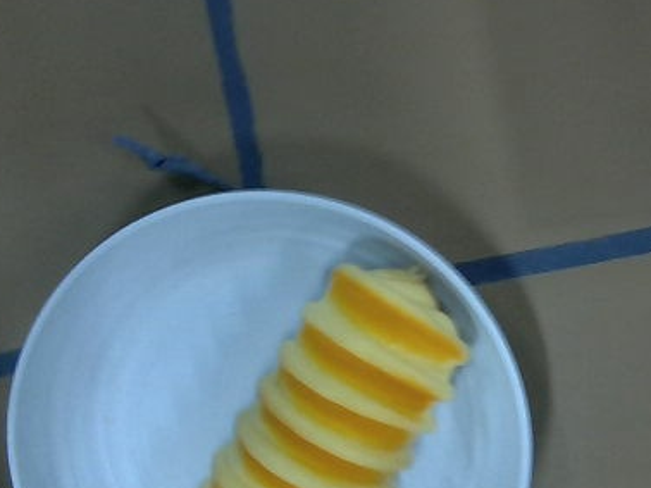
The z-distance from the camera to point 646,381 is 31 centimeters.
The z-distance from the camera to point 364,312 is 28 centimeters.
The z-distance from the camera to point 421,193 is 31 centimeters.
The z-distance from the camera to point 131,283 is 31 centimeters.
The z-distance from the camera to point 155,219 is 30 centimeters.
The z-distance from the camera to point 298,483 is 28 centimeters.
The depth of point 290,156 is 31 centimeters.
